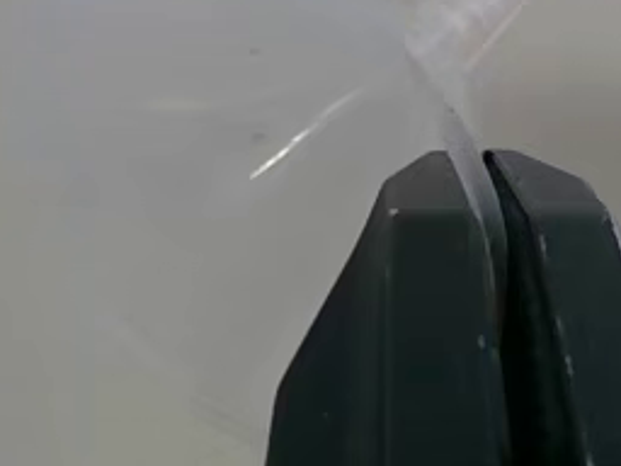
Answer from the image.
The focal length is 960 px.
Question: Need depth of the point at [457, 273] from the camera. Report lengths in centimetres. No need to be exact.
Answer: 7 centimetres

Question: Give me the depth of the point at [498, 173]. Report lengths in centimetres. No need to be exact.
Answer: 8 centimetres

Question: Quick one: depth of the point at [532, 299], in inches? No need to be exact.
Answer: 3 inches

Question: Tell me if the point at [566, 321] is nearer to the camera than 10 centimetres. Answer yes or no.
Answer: yes

